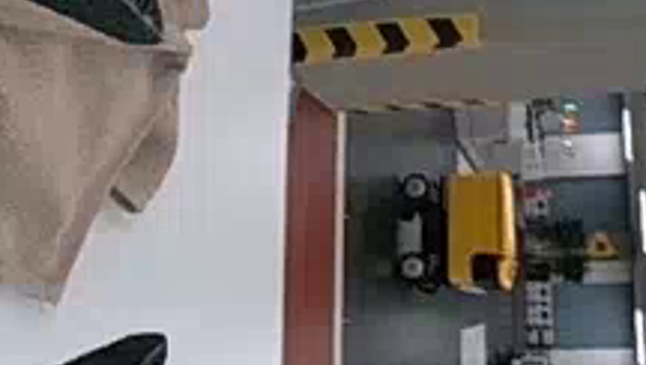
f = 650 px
Q: Of the two, point (324, 351) and point (405, 37), which is closest to the camera? Answer in a sentence.
A: Pretty sure it's point (405, 37).
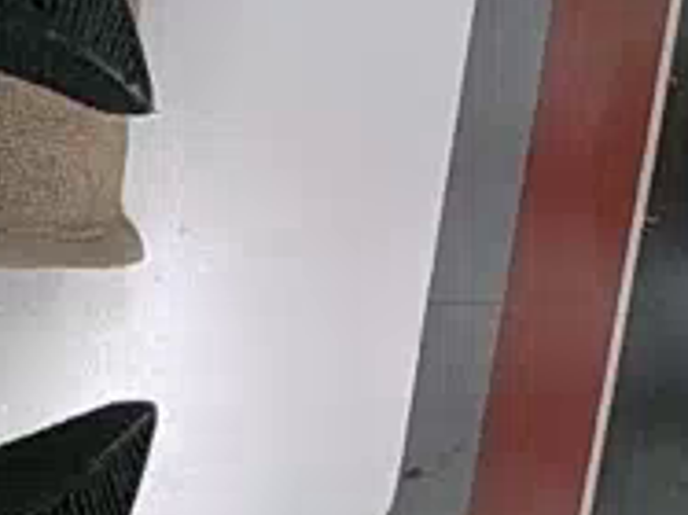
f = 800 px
Q: Of the two, point (270, 421) and point (204, 90), which is closest to the camera? Answer in a sentence.
A: Pretty sure it's point (204, 90).
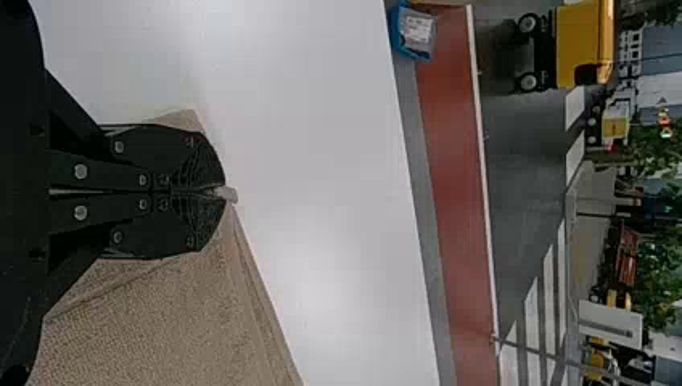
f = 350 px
Q: Of the two, point (534, 100) and point (486, 69), which is closest to the camera? Answer in a sentence.
A: Pretty sure it's point (486, 69).
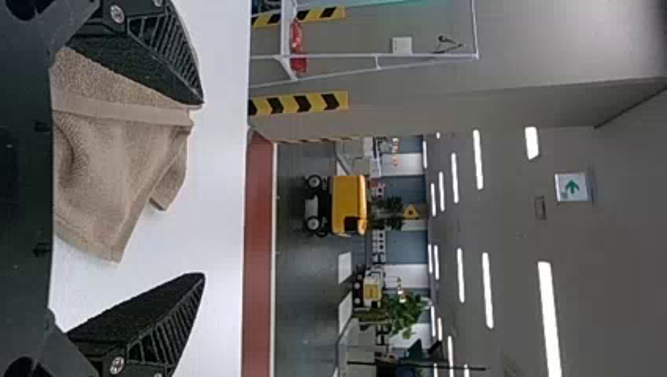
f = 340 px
Q: Of the two, point (633, 154) and point (386, 226), which is closest to the camera? Answer in a sentence.
A: Pretty sure it's point (633, 154).
